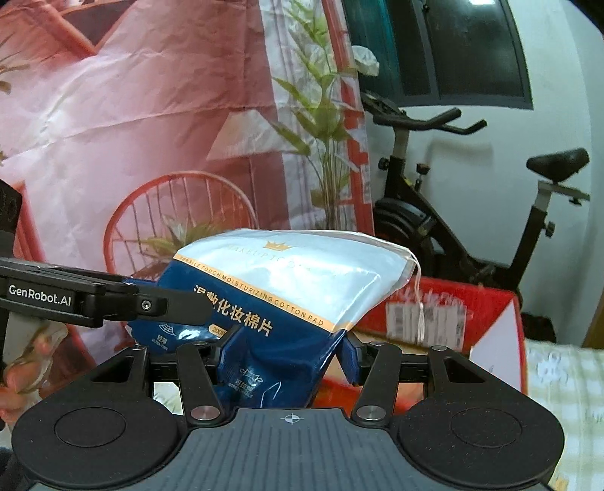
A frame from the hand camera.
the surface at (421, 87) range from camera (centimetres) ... 111.1
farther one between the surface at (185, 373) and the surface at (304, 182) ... surface at (304, 182)
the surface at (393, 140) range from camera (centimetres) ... 113.4
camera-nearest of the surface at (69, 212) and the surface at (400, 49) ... surface at (69, 212)
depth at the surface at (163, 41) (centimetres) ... 44.9
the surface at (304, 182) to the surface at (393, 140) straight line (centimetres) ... 61.8
